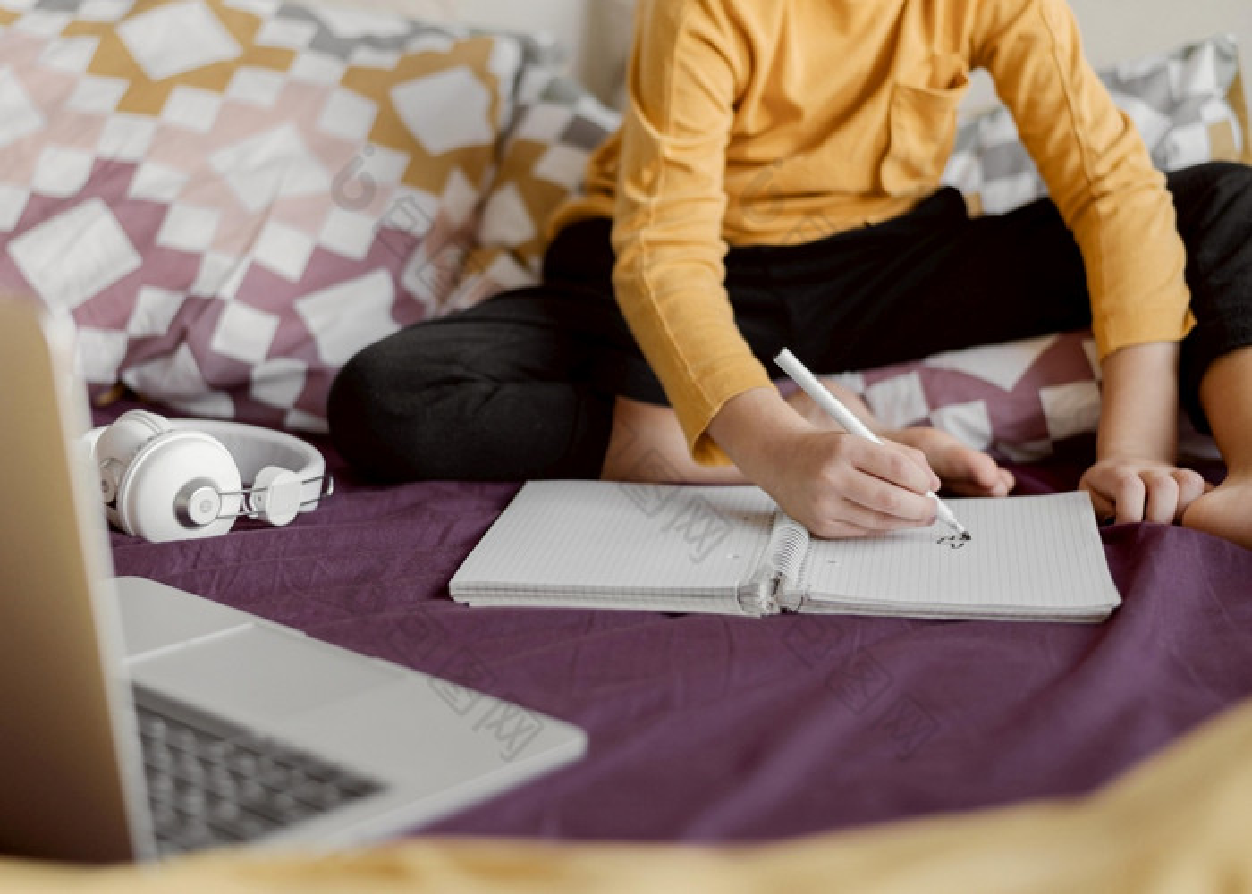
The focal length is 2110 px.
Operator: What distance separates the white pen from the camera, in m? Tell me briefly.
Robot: About 1.33 metres.
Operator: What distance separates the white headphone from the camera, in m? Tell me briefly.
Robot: About 1.38 metres.
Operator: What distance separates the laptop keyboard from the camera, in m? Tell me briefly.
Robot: About 0.97 metres.
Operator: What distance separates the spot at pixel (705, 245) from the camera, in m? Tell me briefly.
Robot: About 1.51 metres.
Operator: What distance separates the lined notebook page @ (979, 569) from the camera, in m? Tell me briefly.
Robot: About 1.25 metres.
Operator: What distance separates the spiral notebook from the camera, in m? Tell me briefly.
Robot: About 1.27 metres.
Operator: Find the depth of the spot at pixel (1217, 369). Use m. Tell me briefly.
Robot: Roughly 1.45 metres from the viewpoint.
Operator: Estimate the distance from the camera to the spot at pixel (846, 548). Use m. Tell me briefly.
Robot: Approximately 1.30 metres.
